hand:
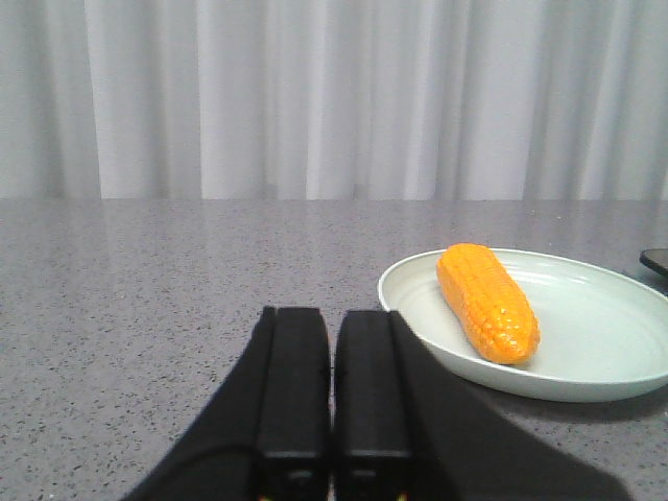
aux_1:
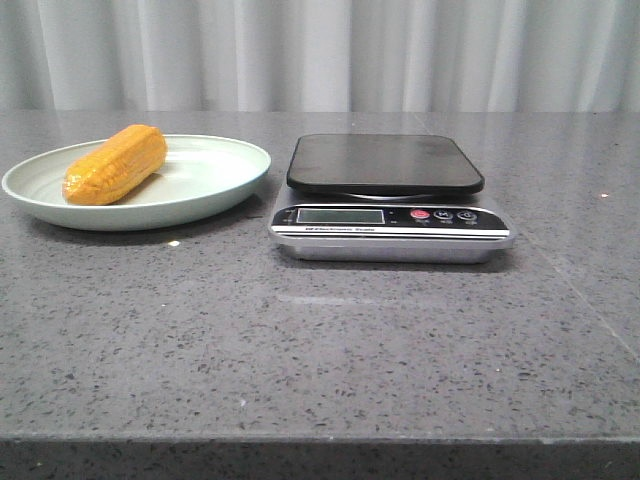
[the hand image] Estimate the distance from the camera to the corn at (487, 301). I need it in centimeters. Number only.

32.1

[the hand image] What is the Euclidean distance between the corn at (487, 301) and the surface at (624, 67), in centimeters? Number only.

55.9

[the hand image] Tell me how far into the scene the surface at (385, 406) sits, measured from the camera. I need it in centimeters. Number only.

8.3

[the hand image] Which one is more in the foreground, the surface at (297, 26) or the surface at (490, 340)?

surface at (490, 340)

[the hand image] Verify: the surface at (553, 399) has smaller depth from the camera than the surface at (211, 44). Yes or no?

yes

